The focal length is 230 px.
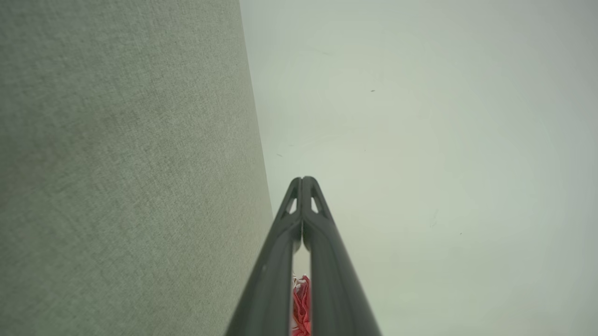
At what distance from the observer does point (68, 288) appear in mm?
122

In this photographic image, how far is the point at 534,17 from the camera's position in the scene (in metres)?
0.356

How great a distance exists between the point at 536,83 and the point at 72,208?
0.673 metres

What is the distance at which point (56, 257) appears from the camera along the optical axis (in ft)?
0.388

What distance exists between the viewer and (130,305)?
0.162 meters

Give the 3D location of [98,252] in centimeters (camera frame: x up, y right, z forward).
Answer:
(-4.8, -12.8, 14.1)

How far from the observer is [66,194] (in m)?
0.124

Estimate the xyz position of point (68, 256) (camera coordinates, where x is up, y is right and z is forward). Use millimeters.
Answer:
(-45, -131, 124)

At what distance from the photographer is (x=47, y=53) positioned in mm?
99

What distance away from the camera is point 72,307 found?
0.405 ft

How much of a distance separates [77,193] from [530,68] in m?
0.653

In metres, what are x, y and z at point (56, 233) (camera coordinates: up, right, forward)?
(-0.030, -0.132, 0.118)

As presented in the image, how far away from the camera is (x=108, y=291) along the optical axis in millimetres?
147

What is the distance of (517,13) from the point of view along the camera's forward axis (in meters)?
0.360
